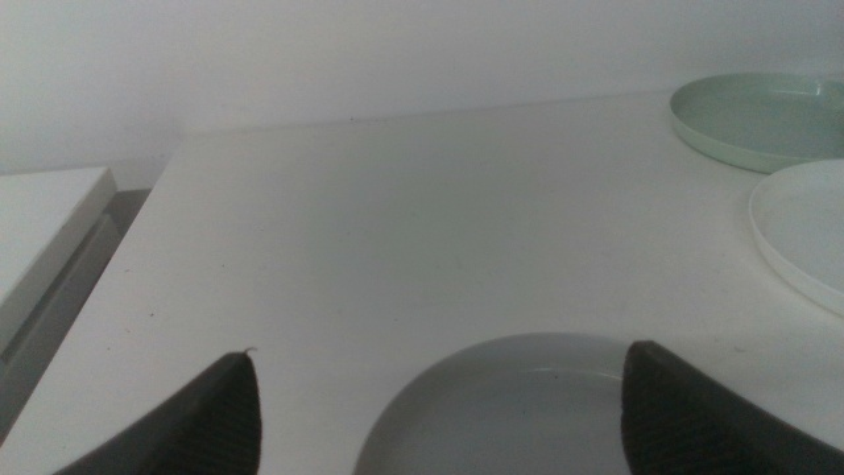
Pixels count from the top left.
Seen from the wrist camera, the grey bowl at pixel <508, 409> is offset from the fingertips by 3.8 cm right.
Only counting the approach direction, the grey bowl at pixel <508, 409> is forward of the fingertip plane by 14.2 cm.
